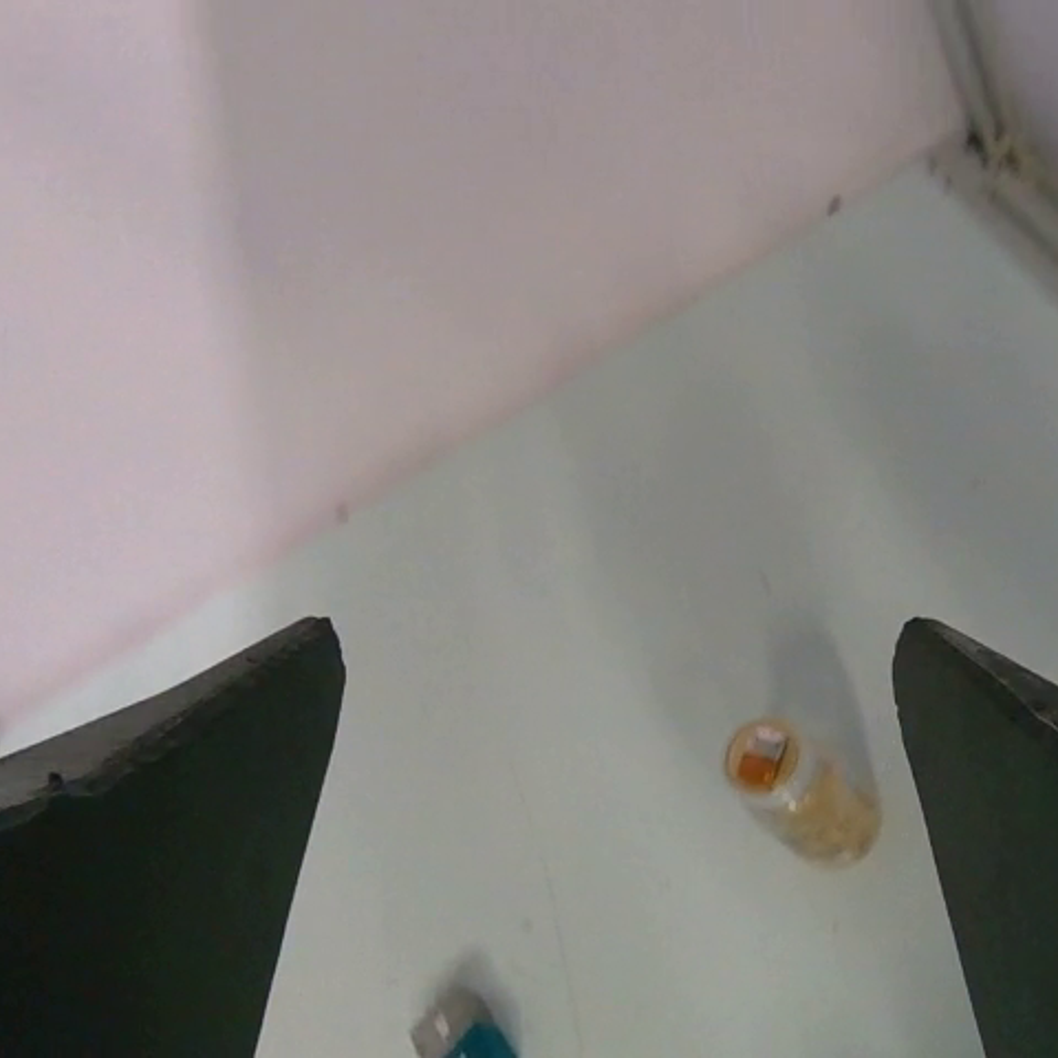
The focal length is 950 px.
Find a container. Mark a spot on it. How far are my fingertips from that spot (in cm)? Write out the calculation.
Where the fingertips would meet: at (617, 642), depth ≈ 14.9 cm
Container: at (803, 799), depth ≈ 41.9 cm
Forward = object depth - fingertip depth = 41.9 - 14.9 = 27.0 cm
Right of the fingertips ≈ 8.1 cm
Down from the fingertips ≈ 10.0 cm
Total distance = √(forward² + right² + down²) = √(27.0² + 8.1² + 10.0²) = 29.9 cm
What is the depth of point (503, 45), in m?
0.67
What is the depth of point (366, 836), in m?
0.66
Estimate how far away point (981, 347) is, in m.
0.62
